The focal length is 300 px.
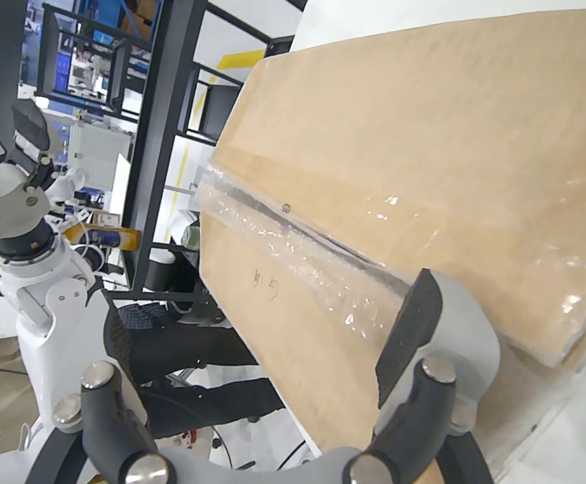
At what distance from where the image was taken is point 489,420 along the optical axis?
10.2 centimetres

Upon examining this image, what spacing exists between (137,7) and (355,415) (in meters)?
3.928

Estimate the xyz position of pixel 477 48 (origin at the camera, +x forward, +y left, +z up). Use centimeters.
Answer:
(13.4, -8.1, 8.5)

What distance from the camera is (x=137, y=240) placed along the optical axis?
0.777 metres

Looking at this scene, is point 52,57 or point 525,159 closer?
point 525,159

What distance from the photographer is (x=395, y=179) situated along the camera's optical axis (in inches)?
6.06

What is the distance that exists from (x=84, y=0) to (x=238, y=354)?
3630 millimetres

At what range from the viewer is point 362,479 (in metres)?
0.054

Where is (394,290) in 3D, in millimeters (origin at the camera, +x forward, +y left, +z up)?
(146, -49, -24)

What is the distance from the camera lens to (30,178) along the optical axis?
0.275m

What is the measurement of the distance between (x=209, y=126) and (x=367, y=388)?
1833 mm

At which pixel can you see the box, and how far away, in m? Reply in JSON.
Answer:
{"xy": [445, 149], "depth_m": 0.138}

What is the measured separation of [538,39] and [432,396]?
5.41 inches

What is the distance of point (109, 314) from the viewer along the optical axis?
94mm

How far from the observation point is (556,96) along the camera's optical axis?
0.109 m

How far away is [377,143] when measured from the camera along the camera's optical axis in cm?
16.8

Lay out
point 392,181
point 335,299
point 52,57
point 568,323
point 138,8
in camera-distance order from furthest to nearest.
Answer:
point 138,8, point 52,57, point 335,299, point 392,181, point 568,323
